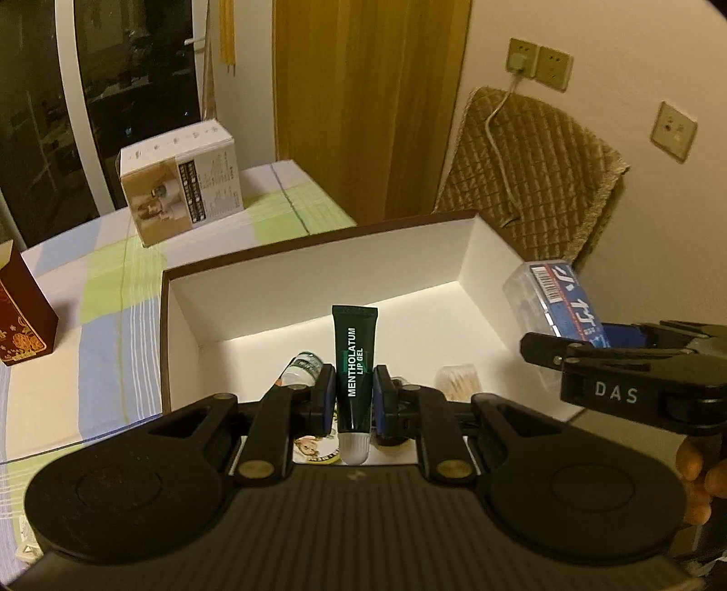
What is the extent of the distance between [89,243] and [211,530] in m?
0.65

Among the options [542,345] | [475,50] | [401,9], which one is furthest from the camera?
[475,50]

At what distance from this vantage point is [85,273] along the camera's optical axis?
1.399 feet

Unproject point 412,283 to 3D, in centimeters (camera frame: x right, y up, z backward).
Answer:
(7.0, 0.9, -42.1)

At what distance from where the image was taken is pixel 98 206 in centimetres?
133.9

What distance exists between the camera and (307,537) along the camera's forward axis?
0.04 m

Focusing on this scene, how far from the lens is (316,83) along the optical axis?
607mm

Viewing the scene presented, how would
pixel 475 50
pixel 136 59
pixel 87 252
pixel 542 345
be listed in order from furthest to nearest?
1. pixel 136 59
2. pixel 475 50
3. pixel 87 252
4. pixel 542 345

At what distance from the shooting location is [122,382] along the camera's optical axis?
315 mm

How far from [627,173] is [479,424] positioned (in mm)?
712

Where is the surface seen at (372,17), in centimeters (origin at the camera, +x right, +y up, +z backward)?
(3.4, 57.7, -54.6)

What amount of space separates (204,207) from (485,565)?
1.849ft

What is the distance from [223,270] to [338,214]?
0.958 ft

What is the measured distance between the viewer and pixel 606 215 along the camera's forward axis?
0.57 metres

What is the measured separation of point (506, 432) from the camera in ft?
0.23

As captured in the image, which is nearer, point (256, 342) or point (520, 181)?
point (256, 342)

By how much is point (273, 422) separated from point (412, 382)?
28.8 centimetres

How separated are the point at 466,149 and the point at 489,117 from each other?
117 millimetres

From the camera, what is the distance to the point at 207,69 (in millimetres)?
1068

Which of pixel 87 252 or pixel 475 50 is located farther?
pixel 475 50

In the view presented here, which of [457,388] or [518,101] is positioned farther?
[518,101]

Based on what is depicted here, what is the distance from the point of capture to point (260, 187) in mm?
608

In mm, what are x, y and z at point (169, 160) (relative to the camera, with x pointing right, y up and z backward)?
(-271, 188, -414)
